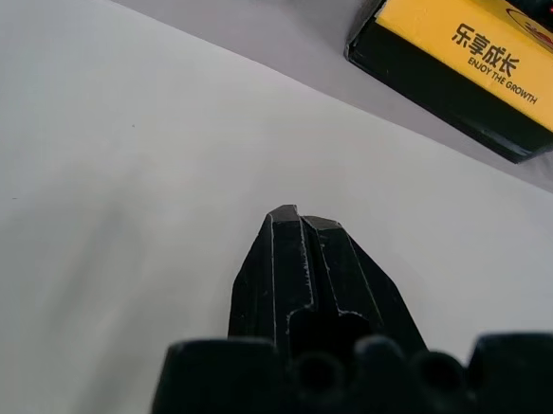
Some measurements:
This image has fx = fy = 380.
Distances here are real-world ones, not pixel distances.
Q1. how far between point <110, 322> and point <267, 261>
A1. It's about 0.07 meters.

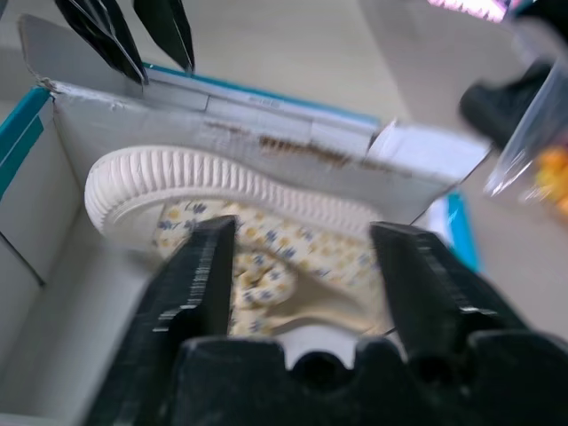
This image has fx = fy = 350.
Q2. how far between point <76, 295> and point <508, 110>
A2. It's about 0.41 meters.

